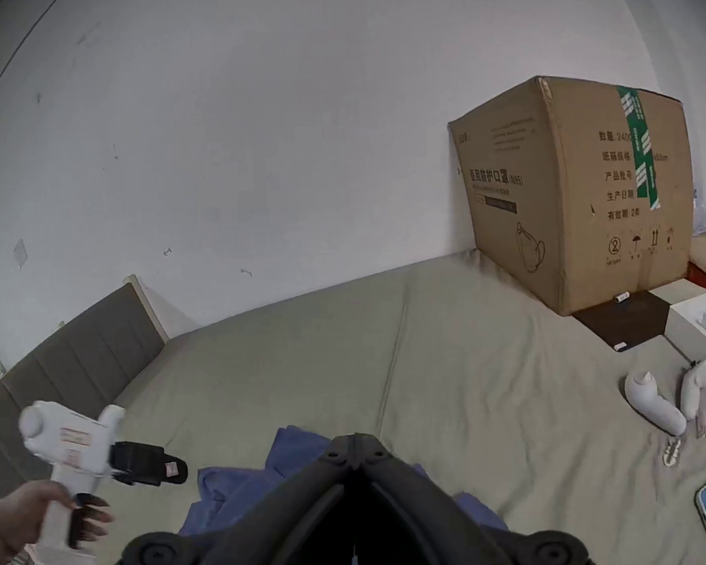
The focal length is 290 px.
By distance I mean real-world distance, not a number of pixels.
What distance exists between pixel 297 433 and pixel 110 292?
4.710 feet

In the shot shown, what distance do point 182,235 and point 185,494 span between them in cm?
103.2

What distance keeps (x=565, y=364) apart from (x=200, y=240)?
1271mm

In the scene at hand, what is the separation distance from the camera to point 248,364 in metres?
0.738

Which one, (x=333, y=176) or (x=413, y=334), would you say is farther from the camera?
(x=333, y=176)

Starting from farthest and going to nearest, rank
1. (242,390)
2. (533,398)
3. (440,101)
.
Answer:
(440,101)
(242,390)
(533,398)

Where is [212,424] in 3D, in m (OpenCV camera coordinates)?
(-0.310, 0.301, 0.523)

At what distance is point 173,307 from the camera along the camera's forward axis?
47.40 inches

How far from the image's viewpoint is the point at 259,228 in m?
1.082

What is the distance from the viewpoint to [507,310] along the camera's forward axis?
1.994ft

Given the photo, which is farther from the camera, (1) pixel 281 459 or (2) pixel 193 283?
(2) pixel 193 283

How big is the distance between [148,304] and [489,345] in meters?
1.453

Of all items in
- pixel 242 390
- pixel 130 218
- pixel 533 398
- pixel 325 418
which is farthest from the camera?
pixel 130 218

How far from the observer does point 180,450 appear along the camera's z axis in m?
0.462

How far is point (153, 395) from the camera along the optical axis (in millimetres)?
727

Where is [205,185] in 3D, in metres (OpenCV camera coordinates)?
(-0.584, -0.403, 1.019)

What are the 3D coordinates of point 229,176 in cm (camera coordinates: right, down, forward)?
(-47.3, -42.1, 101.1)

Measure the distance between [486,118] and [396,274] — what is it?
0.607 meters

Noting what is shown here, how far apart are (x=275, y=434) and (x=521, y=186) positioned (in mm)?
749

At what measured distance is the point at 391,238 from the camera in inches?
42.91

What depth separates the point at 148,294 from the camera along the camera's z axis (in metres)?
1.182

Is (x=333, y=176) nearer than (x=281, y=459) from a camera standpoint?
No

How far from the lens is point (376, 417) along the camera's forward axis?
1.417ft
